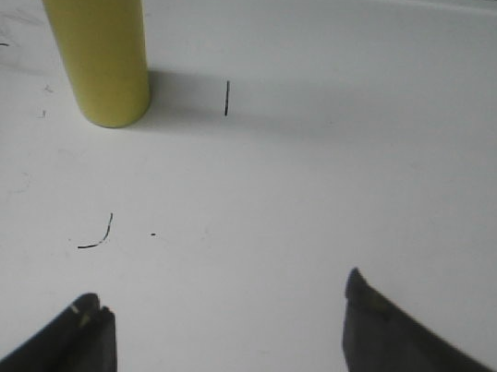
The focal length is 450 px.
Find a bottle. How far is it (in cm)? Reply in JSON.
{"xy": [96, 22], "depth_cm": 28.4}
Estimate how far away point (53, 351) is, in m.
0.084
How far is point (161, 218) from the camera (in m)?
0.360
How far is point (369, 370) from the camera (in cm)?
9.9
